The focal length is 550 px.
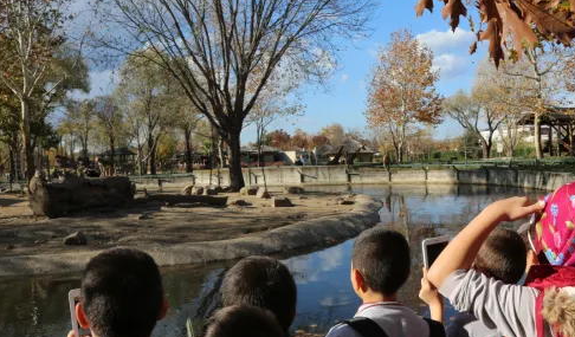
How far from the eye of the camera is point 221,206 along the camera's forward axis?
15.4 meters

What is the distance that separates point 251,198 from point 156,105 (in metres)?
30.9

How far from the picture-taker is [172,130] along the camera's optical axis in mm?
59503

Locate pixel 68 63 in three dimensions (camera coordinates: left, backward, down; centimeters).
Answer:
(1415, -3675, -680)

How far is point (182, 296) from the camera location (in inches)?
259

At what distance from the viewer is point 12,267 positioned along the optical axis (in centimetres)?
782

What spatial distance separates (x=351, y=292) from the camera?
6584mm

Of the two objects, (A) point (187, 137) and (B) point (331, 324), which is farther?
(A) point (187, 137)

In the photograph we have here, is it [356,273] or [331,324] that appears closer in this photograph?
[356,273]

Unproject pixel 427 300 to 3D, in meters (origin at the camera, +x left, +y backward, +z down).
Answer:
(-0.53, -2.05, 0.50)

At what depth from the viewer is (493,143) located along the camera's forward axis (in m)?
70.6

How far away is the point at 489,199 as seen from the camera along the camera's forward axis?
17752 millimetres

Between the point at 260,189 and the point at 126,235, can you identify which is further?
the point at 260,189

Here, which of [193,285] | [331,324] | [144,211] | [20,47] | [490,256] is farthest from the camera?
[20,47]

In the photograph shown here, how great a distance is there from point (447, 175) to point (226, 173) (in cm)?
1213

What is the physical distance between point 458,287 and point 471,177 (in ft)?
84.9

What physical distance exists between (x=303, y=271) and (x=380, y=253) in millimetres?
5872

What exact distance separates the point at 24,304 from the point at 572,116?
26812mm

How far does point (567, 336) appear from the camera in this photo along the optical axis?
58.3 inches

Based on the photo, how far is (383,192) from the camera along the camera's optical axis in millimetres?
23734

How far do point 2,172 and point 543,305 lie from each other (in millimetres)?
62913

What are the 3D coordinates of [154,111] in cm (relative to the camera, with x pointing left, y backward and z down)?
(1123, -4763, -480)

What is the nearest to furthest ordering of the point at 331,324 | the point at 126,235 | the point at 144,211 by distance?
the point at 331,324, the point at 126,235, the point at 144,211
